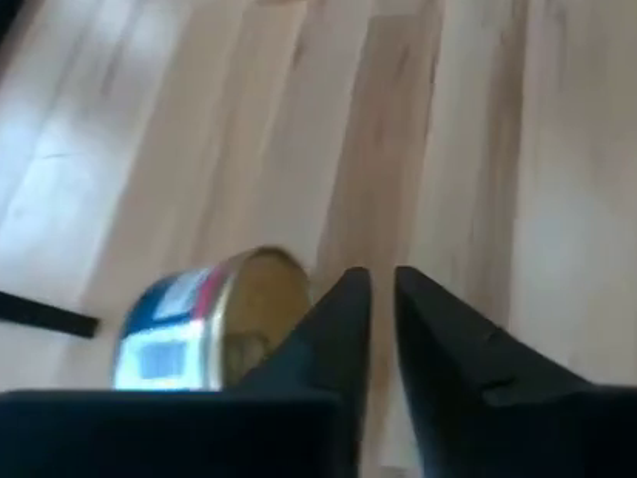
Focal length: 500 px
Give the two-axis move, ignoring depth, that centers the gripper on the silver-lidded tin seen at 219,313. (Unit: cm) Roughly is fine. Digits only. Count left and down as positive.
Answer: 5, 3
how far ahead of the gripper tips is the silver-lidded tin seen at 219,313 along its axis
(Unit: cm) Roughly is fine. Digits only.
Answer: 4
